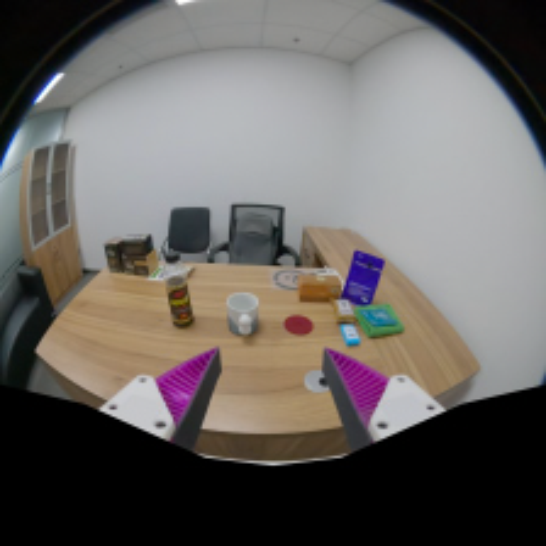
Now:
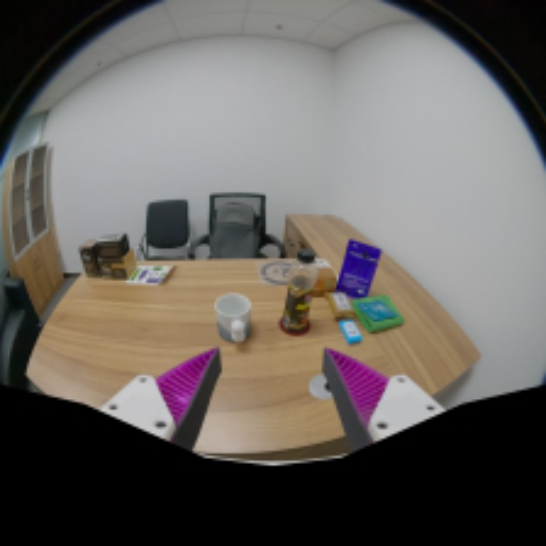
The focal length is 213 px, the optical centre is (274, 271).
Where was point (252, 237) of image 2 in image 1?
[269, 247]
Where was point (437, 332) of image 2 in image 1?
[437, 342]
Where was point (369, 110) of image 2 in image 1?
[383, 126]
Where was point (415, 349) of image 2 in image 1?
[412, 356]
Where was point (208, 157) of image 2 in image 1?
[230, 168]
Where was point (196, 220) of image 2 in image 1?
[217, 228]
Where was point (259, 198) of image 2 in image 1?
[278, 210]
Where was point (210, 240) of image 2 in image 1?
[230, 247]
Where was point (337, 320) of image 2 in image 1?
[339, 324]
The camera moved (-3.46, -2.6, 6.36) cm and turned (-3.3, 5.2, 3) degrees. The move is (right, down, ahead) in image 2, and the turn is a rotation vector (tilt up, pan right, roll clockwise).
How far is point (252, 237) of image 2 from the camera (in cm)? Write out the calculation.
Same point in image 1: (269, 247)
Lens distortion: small
With the camera's turn undone = (269, 247) rotated by (3.3, -5.2, -3) degrees = (248, 235)
Parallax in x = 248 - 252 = -4 px, too small to triangulate
Estimated depth ≈ 145.4 cm
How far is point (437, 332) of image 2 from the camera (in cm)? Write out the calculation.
Same point in image 1: (437, 342)
Lens distortion: too large to triangulate
Estimated depth ≈ 57.1 cm
